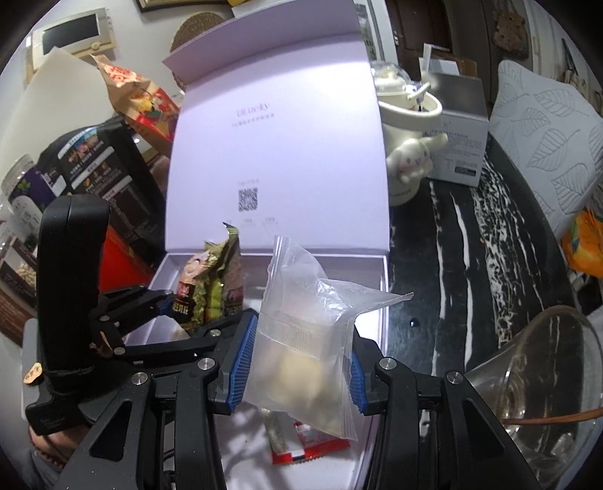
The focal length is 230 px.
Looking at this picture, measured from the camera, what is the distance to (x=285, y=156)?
176 mm

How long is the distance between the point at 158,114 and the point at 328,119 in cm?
20.5

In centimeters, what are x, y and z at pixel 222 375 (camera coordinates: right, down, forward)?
(-2.6, 4.2, 7.2)

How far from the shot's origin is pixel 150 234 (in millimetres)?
288

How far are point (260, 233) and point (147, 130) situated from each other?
19.5cm

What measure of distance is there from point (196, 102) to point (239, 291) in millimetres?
225

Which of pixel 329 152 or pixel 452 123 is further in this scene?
pixel 452 123

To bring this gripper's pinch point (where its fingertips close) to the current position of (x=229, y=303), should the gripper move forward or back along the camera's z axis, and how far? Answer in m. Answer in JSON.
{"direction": "forward", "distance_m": 0.031}

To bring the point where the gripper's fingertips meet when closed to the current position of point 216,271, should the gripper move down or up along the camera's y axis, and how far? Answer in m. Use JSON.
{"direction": "up", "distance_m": 0.027}

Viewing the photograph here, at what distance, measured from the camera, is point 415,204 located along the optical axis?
0.26 metres

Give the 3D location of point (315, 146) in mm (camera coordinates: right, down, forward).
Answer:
(15, -87, 167)

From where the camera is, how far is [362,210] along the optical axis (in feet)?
0.52

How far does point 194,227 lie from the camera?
0.21 meters

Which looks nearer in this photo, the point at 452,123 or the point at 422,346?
the point at 422,346

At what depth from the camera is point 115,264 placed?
216 millimetres

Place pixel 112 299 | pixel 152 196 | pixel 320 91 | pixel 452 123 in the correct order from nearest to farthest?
pixel 112 299, pixel 320 91, pixel 452 123, pixel 152 196

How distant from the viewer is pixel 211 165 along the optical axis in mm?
203

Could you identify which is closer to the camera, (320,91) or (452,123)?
(320,91)

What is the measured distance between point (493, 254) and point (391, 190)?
0.455 feet

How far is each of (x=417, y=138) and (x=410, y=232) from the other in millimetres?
103

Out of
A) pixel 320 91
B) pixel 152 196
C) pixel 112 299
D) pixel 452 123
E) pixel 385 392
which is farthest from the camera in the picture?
pixel 152 196

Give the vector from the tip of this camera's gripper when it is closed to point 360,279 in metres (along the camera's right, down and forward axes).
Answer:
(0.051, -0.019, 0.054)

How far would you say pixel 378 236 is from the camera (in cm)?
15.7

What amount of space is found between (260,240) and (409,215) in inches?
7.00

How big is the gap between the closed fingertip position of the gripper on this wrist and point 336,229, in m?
0.07

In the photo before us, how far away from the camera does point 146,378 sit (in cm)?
6.2

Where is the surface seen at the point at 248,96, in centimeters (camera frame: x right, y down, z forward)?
(-4.7, -15.9, 18.6)
